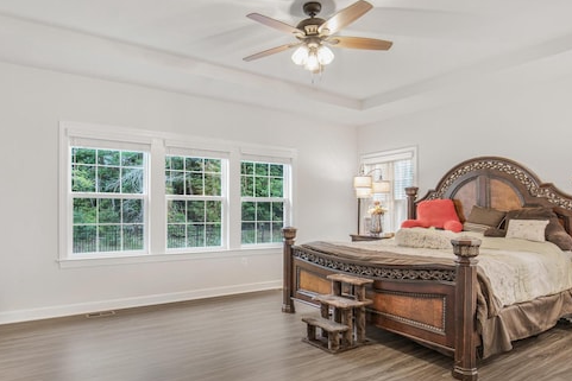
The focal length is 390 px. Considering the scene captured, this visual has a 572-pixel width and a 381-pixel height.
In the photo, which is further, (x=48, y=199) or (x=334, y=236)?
(x=334, y=236)

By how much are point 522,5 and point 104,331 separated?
4635mm

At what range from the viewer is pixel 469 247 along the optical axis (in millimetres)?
2705

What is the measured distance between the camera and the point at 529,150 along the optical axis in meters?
4.82

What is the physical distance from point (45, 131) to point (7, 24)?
3.85ft

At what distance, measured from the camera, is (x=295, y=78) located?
5.03m

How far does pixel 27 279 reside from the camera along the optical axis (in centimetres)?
394

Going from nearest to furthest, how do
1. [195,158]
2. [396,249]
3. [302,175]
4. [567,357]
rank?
[567,357] → [396,249] → [195,158] → [302,175]

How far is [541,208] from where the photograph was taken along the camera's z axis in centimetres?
450

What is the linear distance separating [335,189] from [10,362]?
198 inches

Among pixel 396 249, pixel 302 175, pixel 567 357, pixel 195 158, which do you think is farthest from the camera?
pixel 302 175

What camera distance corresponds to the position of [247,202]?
5717 millimetres

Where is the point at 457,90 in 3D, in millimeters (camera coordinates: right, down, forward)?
(2097, -1219, 5042)

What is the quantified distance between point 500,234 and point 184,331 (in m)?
3.64

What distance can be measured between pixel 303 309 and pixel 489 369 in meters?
2.10

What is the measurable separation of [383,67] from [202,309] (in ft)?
11.5

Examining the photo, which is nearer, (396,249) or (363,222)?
(396,249)

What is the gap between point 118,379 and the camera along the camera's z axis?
2.59 meters

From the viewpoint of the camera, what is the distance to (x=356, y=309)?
340 cm

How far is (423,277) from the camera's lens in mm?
3047

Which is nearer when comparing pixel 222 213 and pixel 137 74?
pixel 137 74

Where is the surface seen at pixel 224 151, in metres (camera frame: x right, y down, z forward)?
(-0.87, -0.54, 5.41)

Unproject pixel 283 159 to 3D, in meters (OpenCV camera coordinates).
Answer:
(-0.05, -0.46, 6.03)
